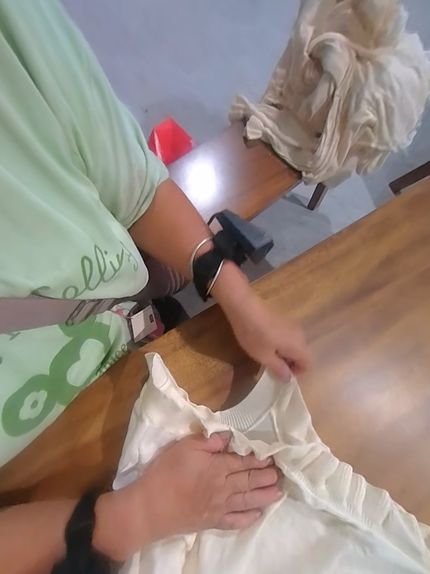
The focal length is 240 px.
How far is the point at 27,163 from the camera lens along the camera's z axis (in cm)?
13.9

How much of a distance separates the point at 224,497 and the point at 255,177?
0.825 m

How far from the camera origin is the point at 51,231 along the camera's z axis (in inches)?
6.23

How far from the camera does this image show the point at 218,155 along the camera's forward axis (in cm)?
86.4

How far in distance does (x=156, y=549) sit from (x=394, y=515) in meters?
0.257

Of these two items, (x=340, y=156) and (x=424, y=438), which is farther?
(x=340, y=156)

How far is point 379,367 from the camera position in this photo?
355mm

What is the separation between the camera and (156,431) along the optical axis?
24.8 centimetres

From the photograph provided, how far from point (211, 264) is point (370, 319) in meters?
0.249

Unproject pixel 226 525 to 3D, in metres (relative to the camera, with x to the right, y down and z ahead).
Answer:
(0.011, 0.252, 0.240)

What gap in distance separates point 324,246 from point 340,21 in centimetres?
69.9

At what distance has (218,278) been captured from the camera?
0.273 metres

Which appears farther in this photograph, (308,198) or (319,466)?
(308,198)

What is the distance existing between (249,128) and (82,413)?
0.878 m

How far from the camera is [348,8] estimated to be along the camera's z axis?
2.268ft

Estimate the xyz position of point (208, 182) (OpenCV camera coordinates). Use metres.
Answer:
(-0.032, -0.353, 0.886)

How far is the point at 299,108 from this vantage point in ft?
2.581

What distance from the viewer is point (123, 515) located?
0.202 meters

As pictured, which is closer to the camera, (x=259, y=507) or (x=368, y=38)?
(x=259, y=507)

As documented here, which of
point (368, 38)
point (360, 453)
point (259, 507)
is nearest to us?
point (259, 507)

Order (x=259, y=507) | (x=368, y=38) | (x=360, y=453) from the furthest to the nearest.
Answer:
(x=368, y=38)
(x=360, y=453)
(x=259, y=507)

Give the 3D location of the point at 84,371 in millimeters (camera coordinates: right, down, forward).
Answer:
(-152, 99, 259)

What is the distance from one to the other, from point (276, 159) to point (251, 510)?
85.7cm
